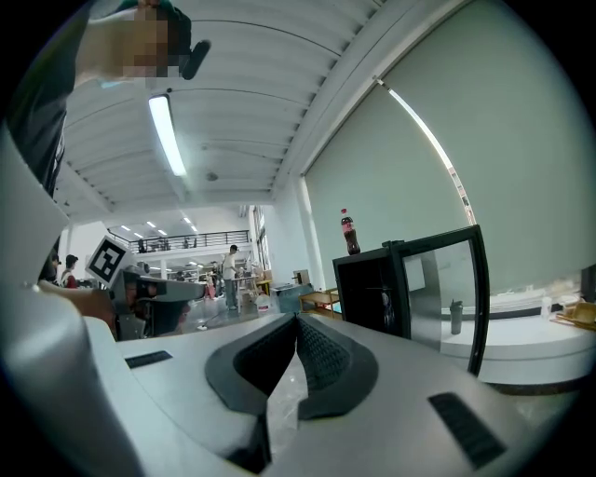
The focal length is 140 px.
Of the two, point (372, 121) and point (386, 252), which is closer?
point (386, 252)

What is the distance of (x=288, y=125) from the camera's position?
1.73 metres

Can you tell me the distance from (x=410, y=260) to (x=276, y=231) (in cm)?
311.7

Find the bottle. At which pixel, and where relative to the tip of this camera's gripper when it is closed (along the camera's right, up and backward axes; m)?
[350, 231], offset (0.266, 0.099, -0.572)

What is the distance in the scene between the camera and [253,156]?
2167 mm

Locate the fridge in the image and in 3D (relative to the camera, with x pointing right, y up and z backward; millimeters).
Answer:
[372,289], at (434, -285, -746)

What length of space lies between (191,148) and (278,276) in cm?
311.3

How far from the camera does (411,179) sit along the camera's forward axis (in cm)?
91.8

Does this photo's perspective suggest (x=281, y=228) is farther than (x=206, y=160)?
Yes

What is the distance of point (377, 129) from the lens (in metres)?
1.08

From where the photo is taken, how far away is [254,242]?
430.5 centimetres

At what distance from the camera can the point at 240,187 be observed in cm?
296.0

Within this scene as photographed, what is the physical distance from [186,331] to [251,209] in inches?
147.80

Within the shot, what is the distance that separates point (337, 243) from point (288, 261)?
4.178 ft

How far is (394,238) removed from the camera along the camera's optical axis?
1.12m

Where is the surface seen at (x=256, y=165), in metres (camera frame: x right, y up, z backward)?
(-0.794, 1.418, -2.409)

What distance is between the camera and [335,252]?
1.85 meters

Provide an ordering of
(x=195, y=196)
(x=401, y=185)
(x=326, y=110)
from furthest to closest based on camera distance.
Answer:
(x=195, y=196)
(x=326, y=110)
(x=401, y=185)

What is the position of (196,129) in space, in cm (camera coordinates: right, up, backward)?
(-137.4, 149.6, -135.8)
